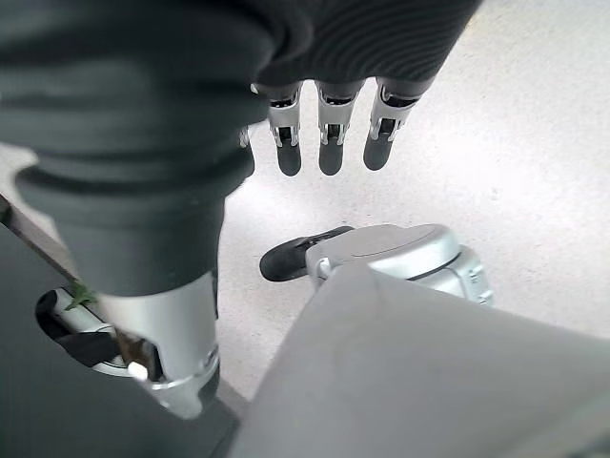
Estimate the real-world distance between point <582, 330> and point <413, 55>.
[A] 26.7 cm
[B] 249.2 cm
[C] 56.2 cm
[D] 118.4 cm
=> C
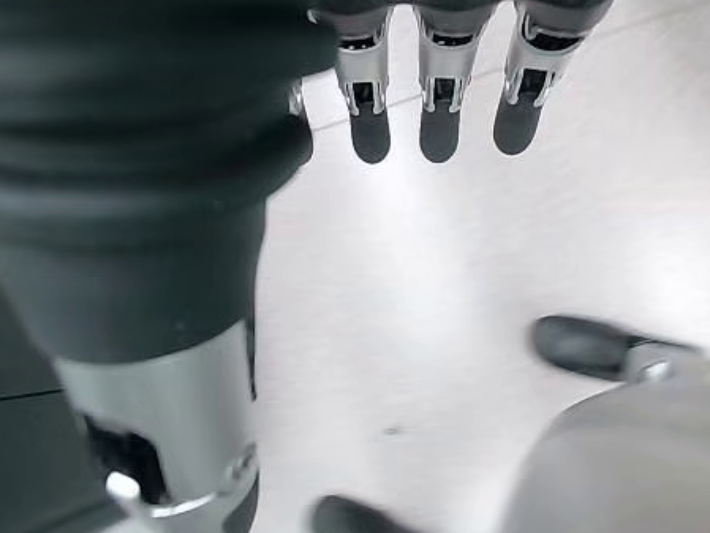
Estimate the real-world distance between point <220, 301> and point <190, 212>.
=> 1.4 cm
